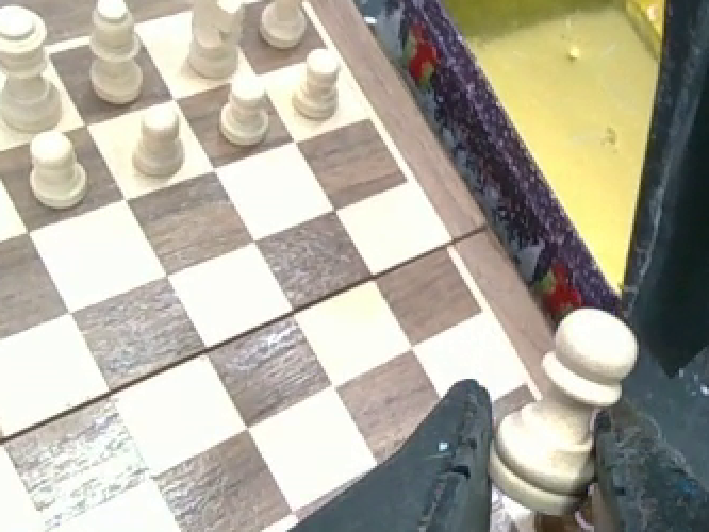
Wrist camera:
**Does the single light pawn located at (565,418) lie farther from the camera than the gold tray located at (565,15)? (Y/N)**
N.

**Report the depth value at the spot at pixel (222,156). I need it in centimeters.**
Around 33.8 centimeters.

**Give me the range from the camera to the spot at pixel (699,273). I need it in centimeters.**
12.4 centimeters or so.

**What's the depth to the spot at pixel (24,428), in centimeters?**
29.0 centimeters, roughly.

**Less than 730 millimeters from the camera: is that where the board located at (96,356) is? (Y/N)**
Y.

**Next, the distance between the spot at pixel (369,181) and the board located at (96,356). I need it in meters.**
The distance is about 0.110 meters.

